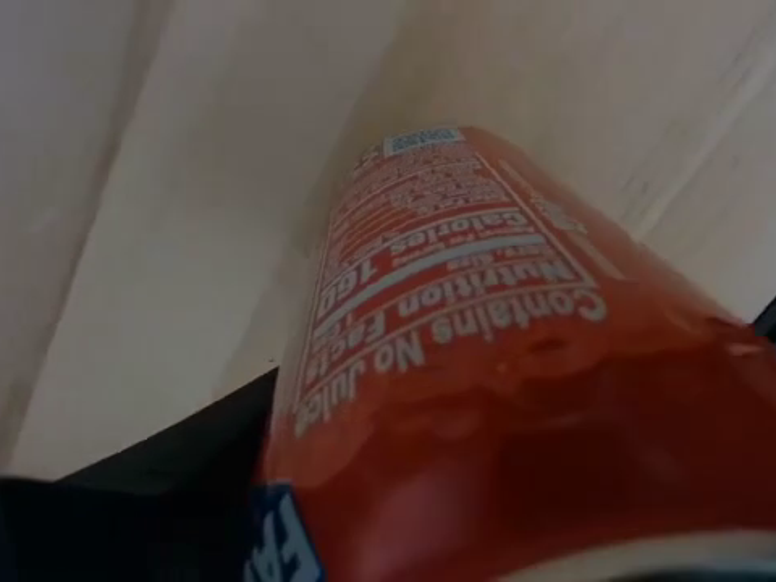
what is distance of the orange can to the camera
0.046 metres
